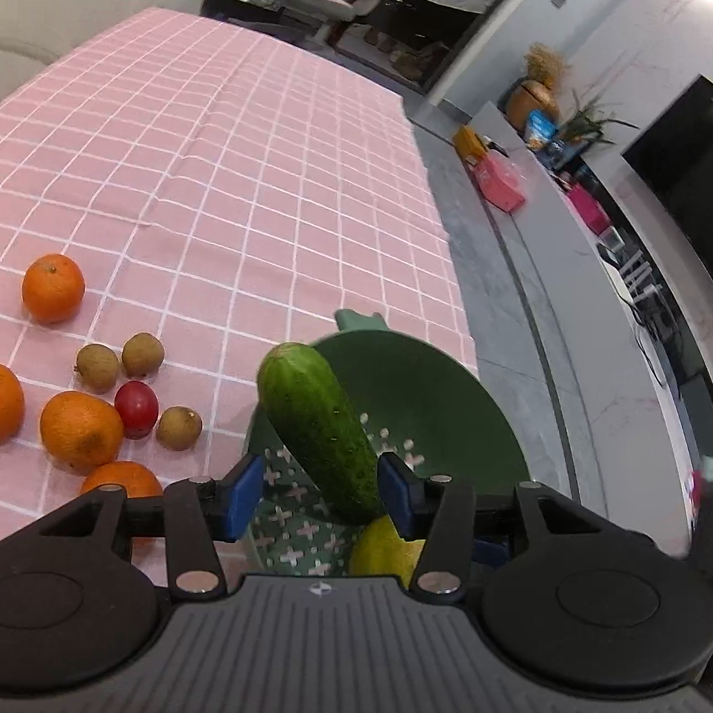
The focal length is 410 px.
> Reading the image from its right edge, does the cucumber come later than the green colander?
Yes.
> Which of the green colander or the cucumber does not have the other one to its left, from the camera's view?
The cucumber.
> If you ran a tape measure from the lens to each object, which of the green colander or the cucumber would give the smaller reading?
The cucumber.
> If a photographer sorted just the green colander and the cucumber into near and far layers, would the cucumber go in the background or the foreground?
The foreground.
